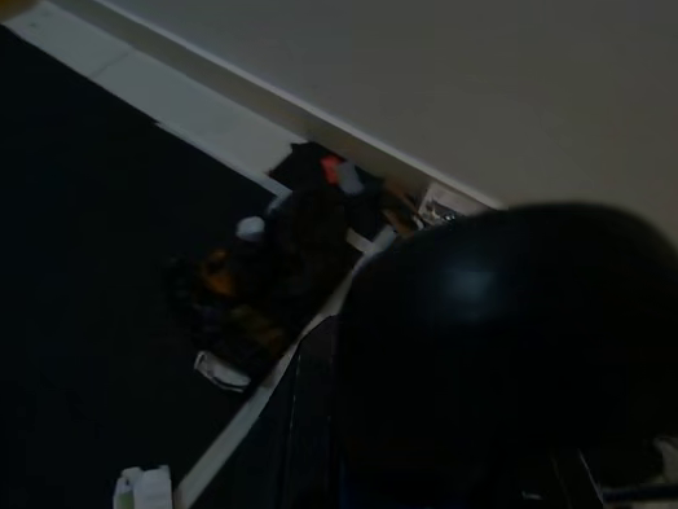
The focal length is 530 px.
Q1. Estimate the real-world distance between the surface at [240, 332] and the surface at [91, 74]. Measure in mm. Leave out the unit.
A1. 689

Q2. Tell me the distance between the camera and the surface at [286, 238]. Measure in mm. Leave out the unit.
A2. 817

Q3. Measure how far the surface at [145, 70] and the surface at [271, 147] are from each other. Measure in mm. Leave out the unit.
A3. 340

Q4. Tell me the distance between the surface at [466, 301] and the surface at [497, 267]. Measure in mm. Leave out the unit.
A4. 6

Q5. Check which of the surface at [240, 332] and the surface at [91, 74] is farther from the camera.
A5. surface at [91, 74]

